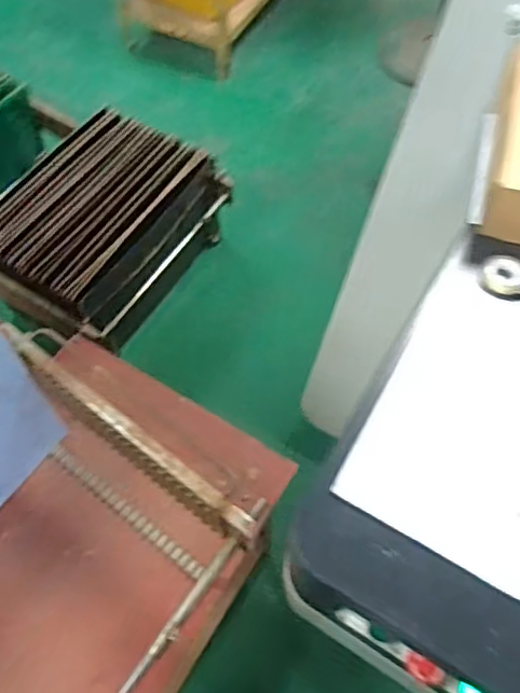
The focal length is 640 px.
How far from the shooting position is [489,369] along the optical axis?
713 millimetres

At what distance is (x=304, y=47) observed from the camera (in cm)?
226.8

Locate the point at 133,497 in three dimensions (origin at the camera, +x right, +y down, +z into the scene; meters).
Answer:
(-0.185, 0.218, 0.938)

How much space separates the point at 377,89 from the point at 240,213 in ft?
2.079

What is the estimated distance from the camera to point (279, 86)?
220.5 cm

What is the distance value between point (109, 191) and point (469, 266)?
3.276 ft

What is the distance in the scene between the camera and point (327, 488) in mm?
632

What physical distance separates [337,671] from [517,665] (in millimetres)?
825

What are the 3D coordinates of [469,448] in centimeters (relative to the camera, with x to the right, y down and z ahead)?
(21.4, 10.4, 66.8)

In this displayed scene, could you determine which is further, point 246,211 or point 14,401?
point 246,211

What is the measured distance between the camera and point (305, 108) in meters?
2.136

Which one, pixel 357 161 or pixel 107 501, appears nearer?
pixel 107 501

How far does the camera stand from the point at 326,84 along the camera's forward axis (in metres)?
2.155

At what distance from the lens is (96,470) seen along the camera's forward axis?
94.5 centimetres

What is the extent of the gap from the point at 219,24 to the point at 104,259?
3.360 feet

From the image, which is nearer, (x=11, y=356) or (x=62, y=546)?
(x=11, y=356)

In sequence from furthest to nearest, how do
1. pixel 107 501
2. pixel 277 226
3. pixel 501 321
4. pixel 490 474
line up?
pixel 277 226
pixel 107 501
pixel 501 321
pixel 490 474

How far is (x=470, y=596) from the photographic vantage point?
0.591 meters

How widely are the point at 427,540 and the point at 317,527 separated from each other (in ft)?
0.337

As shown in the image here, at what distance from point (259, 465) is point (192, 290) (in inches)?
34.00

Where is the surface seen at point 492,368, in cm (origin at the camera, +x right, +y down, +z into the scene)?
(25.4, 2.3, 71.4)

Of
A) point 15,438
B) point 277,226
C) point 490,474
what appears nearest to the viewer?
point 490,474

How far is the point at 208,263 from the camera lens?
1784mm
